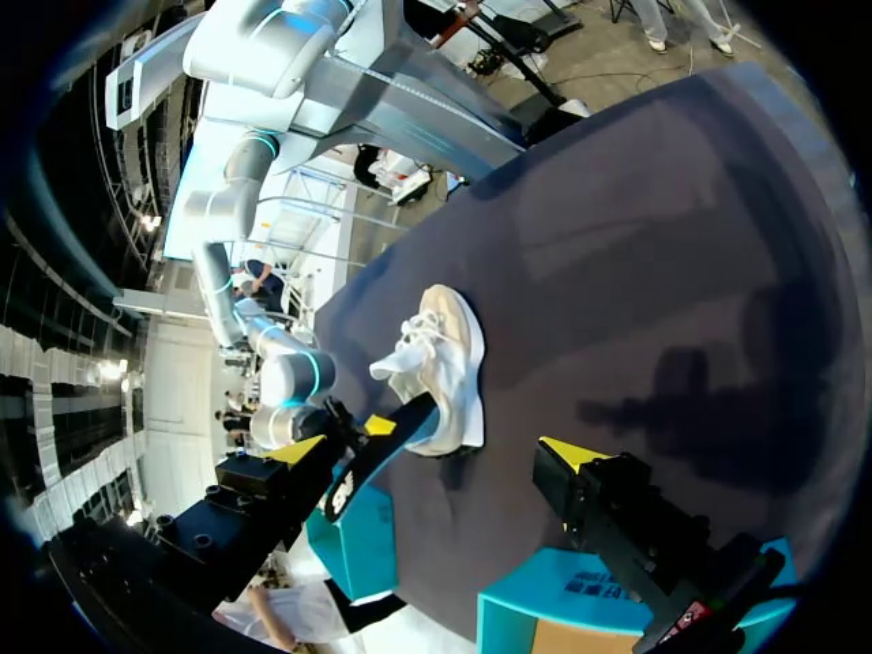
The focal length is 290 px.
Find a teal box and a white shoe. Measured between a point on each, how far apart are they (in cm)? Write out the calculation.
Teal box: at (356, 548), depth ≈ 51.6 cm
White shoe: at (438, 357), depth ≈ 42.0 cm
Offset in the image plane ≈ 50.0 cm
Depth offset = 51.6 - 42.0 = 9.6 cm
Total distance = √(offset in the image plane² + depth offset²) = √(50.0² + 9.6²) = 50.9 cm
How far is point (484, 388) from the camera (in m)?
0.45
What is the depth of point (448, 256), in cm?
56.1
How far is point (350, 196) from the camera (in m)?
3.27
